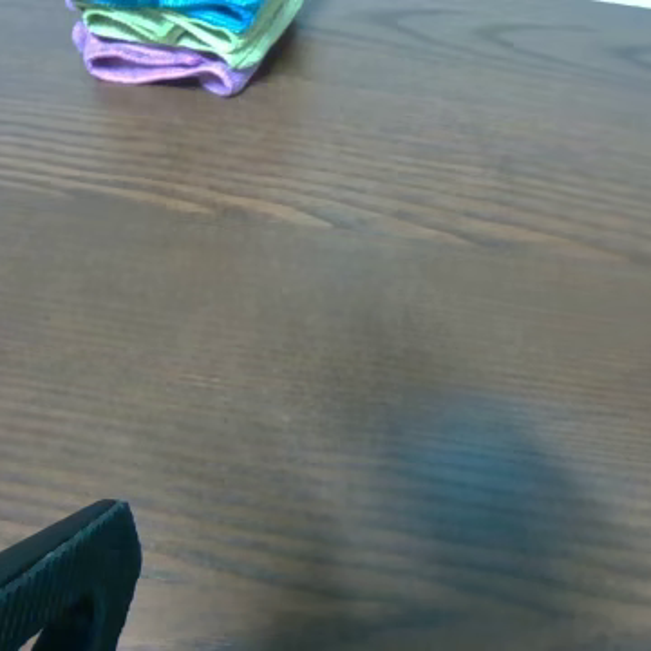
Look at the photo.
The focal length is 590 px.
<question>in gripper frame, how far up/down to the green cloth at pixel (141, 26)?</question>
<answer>up: 8.0 centimeters</answer>
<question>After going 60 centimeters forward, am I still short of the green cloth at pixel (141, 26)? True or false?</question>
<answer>false</answer>
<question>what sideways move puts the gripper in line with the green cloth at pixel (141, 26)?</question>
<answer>left: 15.3 centimeters</answer>
